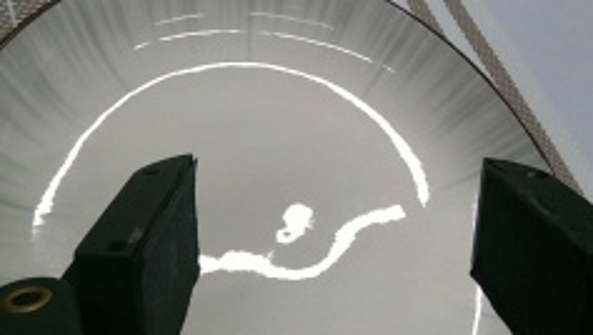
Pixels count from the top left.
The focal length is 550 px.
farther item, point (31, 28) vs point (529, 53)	point (529, 53)
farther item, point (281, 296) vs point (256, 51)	point (256, 51)
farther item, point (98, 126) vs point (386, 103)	point (386, 103)
